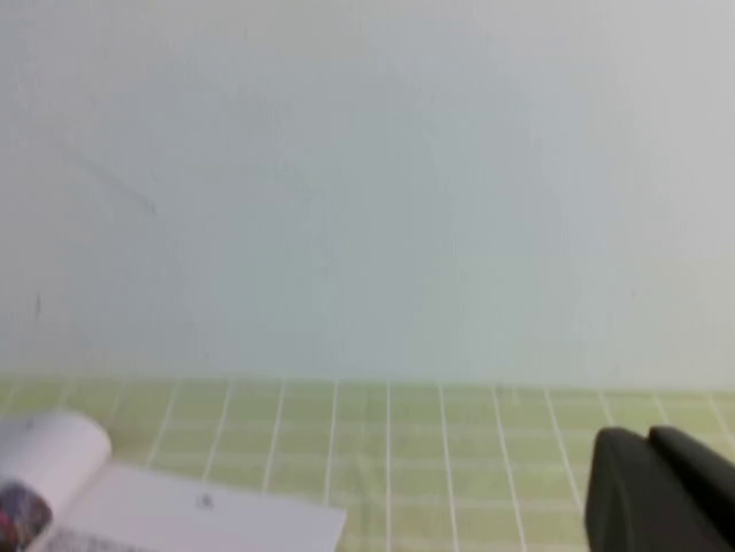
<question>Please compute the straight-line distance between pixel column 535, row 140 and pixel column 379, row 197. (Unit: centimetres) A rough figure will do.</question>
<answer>12cm</answer>
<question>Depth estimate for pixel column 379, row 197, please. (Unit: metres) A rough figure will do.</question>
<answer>0.54m</answer>
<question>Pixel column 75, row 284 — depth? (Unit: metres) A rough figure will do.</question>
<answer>0.60m</answer>
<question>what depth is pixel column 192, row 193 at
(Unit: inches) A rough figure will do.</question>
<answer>21in</answer>
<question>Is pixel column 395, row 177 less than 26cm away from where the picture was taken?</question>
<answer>No</answer>
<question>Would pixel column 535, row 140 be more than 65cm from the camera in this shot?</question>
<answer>No</answer>
